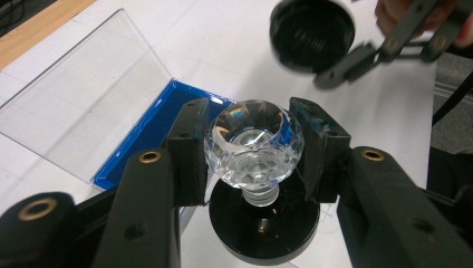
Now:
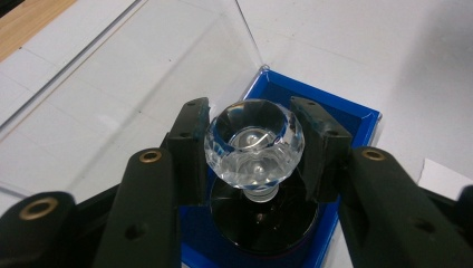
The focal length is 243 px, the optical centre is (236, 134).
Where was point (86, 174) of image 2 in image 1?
[50, 153]
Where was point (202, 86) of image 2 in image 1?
[135, 94]
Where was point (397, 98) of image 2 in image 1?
[260, 96]
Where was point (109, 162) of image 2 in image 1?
[67, 144]
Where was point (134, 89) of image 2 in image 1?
[86, 97]
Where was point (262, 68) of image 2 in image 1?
[172, 80]
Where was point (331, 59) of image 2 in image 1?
[223, 74]
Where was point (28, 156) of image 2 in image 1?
[5, 144]
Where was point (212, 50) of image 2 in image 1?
[144, 70]
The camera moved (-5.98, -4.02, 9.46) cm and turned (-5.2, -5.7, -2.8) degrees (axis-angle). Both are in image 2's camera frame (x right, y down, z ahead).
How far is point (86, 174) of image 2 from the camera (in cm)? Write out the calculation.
Same point in image 1: (50, 153)
Lens distortion: small
With the camera's turn undone = (50, 153) rotated by (5.2, 5.7, 2.8) degrees = (86, 122)
Parallax in y = 122 − 174 = -52 px
Pixels from centre = 122 − 134 = -12 px
Depth = (focal length × move down − pixels from centre × move ahead) ÷ parallax = (243 × (-4.02) − (-12) × 9.46) ÷ (-52) = (-976.86 − (-113.52)) ÷ (-52) = -863.34 ÷ (-52) = 16.6 cm
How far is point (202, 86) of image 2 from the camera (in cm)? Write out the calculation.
Same point in image 1: (135, 94)
Lens distortion: small
With the camera's turn undone = (135, 94) rotated by (5.2, 5.7, 2.8) degrees = (163, 68)
Parallax in x = 163 − 202 = -39 px
Pixels from centre = 163 − 236 = -73 px
Depth = (focal length × move right − pixels from centre × move ahead) ÷ parallax = (243 × (-5.98) − (-73) × 9.46) ÷ (-39) = (-1453.14 − (-690.58)) ÷ (-39) = -762.56 ÷ (-39) = 19.6 cm
